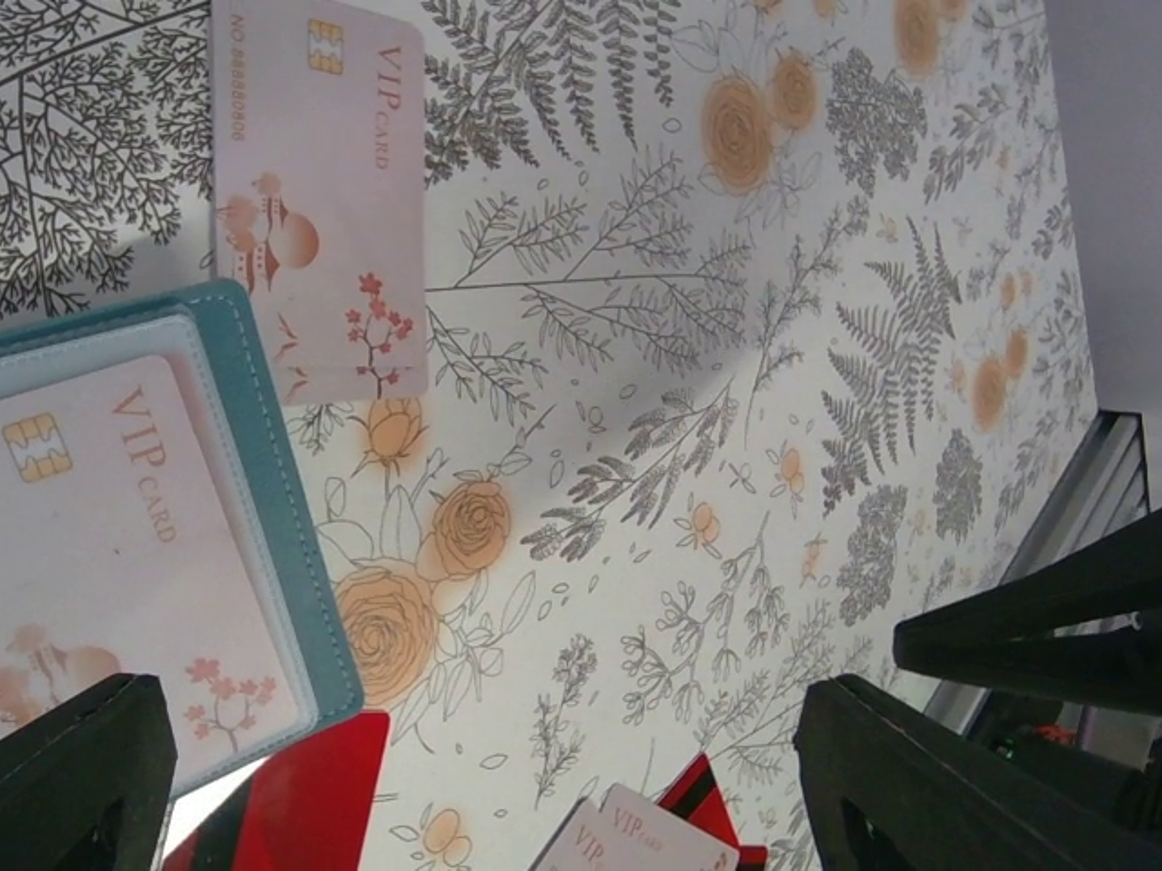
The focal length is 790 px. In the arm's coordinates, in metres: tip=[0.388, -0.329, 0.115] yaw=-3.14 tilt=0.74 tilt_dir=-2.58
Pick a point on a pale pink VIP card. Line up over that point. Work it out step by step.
Pale pink VIP card: pixel (318, 62)
Where the gripper would land: (235, 578)
Offset right in the picture ≈ 0.028 m
Offset up in the picture ≈ 0.116 m
Picture right, in the arm's axes = (cos(yaw), sin(yaw)) = (cos(-3.14), sin(-3.14)) = (-1.000, -0.002)
Picture up, in the arm's axes = (-sin(yaw), cos(yaw)) = (0.002, -1.000)
Move = offset right * picture right + offset up * picture up = 0.028 * (-1.000, -0.002) + 0.116 * (0.002, -1.000) = (-0.028, -0.116) m
Goal = tip + move = (0.388, -0.329) + (-0.028, -0.116) = (0.360, -0.445) m
Distance to move = sqrt((-0.028)^2 + (-0.116)^2) = 0.119 m
Lined up to begin with (within 0.02 m)? 0.119 >= 0.02, so no
